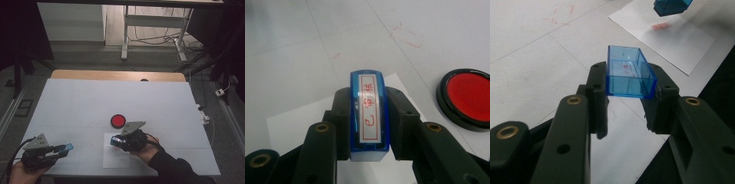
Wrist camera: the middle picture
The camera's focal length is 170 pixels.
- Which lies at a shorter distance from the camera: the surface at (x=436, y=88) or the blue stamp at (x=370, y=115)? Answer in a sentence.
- In the depth comparison of the surface at (x=436, y=88) and the blue stamp at (x=370, y=115), the closer one is the blue stamp at (x=370, y=115).
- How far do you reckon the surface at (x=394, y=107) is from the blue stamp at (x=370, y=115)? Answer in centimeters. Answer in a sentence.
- From the surface at (x=394, y=107) to the blue stamp at (x=370, y=115) it is 1.2 centimeters.
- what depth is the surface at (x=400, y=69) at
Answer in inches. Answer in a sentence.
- The distance between the lens and the surface at (x=400, y=69) is 8.0 inches.
